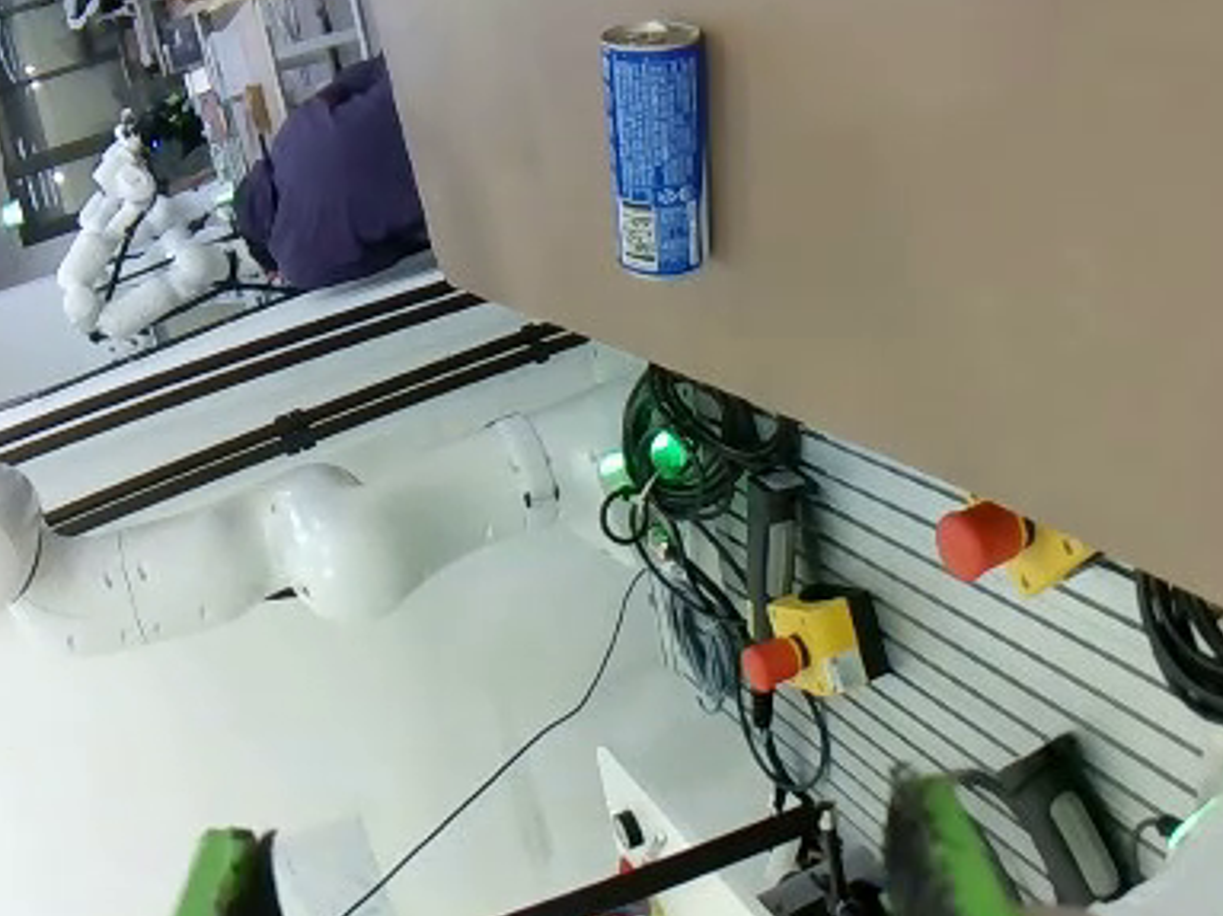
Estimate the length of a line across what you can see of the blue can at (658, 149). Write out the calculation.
Physical size ≈ 4.9 cm
Edge pixels: (610, 153), (702, 147)
Size in the image = sqrt((702 - 610)^2 + (153 - 147)^2) = 92 px
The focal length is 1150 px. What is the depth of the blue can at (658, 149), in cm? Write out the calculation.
Depth = focal length * physical size / size in the image = 1150 * 4.9 / 92 = 61.2 cm
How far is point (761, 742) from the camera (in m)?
1.154
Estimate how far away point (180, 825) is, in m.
1.684
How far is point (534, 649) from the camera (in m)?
1.886
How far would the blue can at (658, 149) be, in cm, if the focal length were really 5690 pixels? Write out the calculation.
Depth = focal length * physical size / size in the image = 5690 * 4.9 / 92 = 303.1 cm
